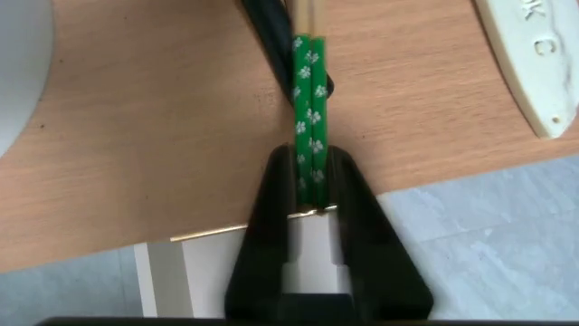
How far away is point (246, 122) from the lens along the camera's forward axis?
15.9cm

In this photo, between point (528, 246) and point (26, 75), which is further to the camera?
point (528, 246)

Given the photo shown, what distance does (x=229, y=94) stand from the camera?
0.161m

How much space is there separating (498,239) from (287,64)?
1068 mm

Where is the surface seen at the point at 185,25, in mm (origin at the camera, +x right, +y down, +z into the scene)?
(-58, -77, 167)

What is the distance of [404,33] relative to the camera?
169mm

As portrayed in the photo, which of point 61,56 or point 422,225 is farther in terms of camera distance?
point 422,225

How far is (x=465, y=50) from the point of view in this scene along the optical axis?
0.167 meters

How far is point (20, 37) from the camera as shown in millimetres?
132

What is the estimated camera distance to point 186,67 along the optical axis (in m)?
0.163

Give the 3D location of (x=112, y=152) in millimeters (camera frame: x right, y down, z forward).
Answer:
(-91, -5, 154)

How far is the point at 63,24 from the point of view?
0.158 meters

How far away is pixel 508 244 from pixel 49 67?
3.888 feet

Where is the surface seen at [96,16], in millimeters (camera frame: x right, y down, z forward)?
(-106, -81, 165)

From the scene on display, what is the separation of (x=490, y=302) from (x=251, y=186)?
1.112m

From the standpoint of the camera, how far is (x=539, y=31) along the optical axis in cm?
16.4

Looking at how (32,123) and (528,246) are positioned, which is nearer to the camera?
(32,123)

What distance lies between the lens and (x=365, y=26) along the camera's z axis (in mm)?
170

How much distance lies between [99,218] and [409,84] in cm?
17.8

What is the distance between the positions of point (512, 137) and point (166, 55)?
7.79 inches
